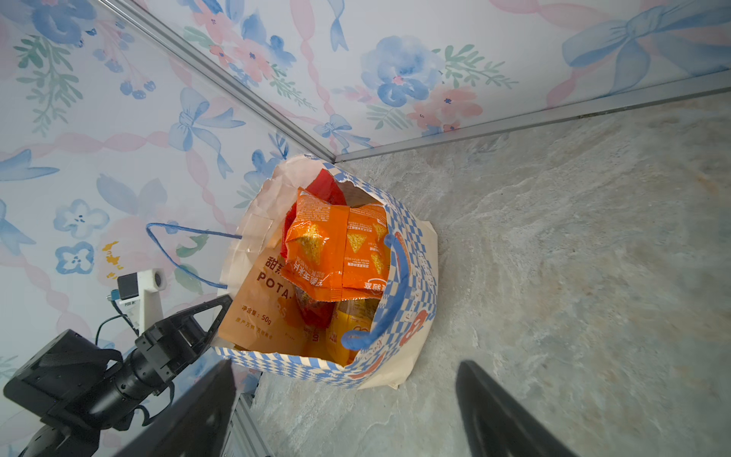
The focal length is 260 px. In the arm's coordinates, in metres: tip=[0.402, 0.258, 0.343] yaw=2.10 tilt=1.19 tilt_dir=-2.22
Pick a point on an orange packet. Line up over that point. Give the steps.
Orange packet: pixel (366, 264)
Going straight down, the gripper lands at: (546, 396)
Gap right in the image ≈ -0.085 m
Gap up in the image ≈ 0.109 m
Image right, in the arm's axes = (cos(yaw), sin(yaw)) = (cos(2.10), sin(2.10)) = (-0.505, 0.863)
Image up, in the arm's axes = (-sin(yaw), cos(yaw)) = (-0.863, -0.505)
Move = gap right × image right + gap up × image up = -0.085 × (-0.505, 0.863) + 0.109 × (-0.863, -0.505) = (-0.051, -0.128) m
Goal = tip + move = (0.402, 0.258) + (-0.051, -0.128) = (0.351, 0.130) m
Distance to move = √((-0.051)² + (-0.128)²) = 0.138 m
Lined up before the move (within 0.02 m)? 0.138 ≥ 0.02, so no
